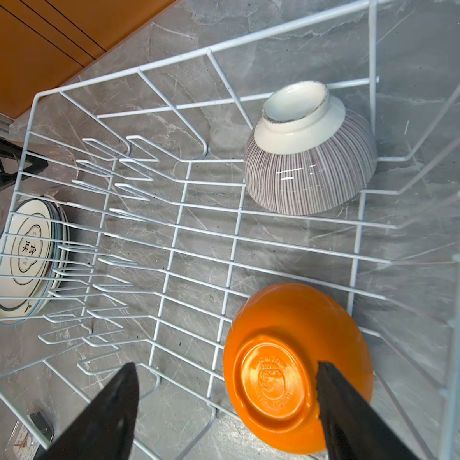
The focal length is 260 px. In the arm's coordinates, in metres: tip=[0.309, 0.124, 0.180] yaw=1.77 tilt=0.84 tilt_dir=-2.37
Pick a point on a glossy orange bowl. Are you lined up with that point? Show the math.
Glossy orange bowl: pixel (296, 364)
Spot straight below the gripper: (289, 339)
Error right in the image ≈ 0.004 m
Error up in the image ≈ -0.013 m
Image right, in the arm's axes = (cos(yaw), sin(yaw)) = (cos(1.77), sin(1.77)) = (-0.198, 0.980)
Image up, in the arm's axes = (-sin(yaw), cos(yaw)) = (-0.980, -0.198)
Move = error right × image right + error up × image up = 0.004 × (-0.198, 0.980) + (-0.013) × (-0.980, -0.198) = (0.012, 0.006) m
Target = tip + move = (0.309, 0.124) + (0.012, 0.006) = (0.321, 0.130) m
Length of the move = √(0.012² + 0.006²) = 0.013 m
Lined up (within 0.02 m)? 0.013 < 0.02, so yes
